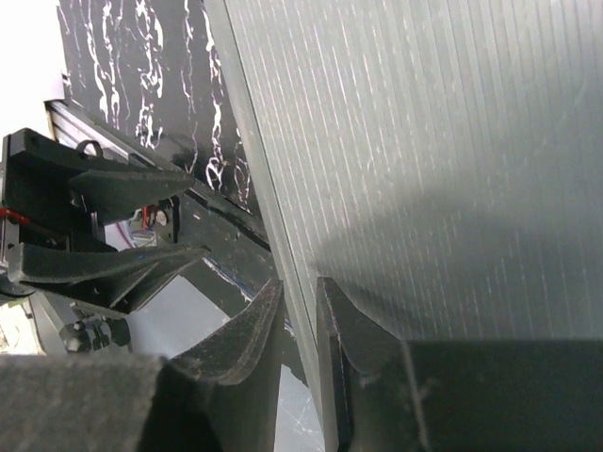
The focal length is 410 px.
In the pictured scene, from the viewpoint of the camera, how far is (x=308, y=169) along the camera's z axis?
0.15m

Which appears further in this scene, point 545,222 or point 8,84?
point 8,84

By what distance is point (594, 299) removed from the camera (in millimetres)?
109

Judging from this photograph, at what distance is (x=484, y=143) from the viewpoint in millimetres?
113

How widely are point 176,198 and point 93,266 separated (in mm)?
238

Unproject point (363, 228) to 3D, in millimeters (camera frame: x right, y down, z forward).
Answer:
(22, 1, 145)

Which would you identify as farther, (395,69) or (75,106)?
(75,106)

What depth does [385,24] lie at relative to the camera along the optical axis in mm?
120

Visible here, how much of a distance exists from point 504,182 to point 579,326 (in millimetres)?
46

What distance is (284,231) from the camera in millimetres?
169

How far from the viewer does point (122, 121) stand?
1.728ft

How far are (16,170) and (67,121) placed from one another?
480 millimetres

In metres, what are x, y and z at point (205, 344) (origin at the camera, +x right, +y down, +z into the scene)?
(-0.020, 0.024, 0.084)

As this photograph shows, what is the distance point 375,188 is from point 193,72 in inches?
12.28

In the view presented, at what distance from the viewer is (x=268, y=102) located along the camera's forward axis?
0.521ft

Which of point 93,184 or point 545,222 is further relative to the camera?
point 93,184

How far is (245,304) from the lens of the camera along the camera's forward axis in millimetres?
442

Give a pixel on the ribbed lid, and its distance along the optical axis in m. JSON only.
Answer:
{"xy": [489, 141], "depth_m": 0.112}
